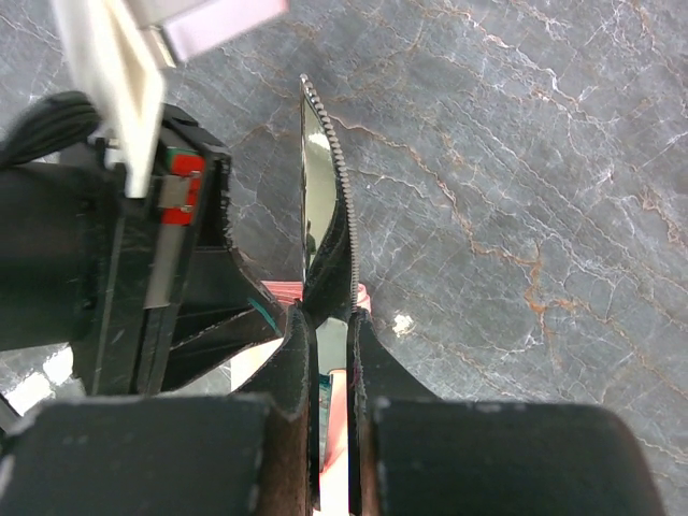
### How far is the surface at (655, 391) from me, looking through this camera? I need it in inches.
About 9.7 in.

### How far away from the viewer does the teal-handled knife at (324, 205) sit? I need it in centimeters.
About 11.9 cm.

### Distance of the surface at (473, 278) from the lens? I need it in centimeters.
About 24.3 cm.

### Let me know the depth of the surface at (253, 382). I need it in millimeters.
About 85 mm.

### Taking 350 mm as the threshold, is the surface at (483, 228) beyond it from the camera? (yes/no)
No.

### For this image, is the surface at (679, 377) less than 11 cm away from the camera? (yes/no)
No.

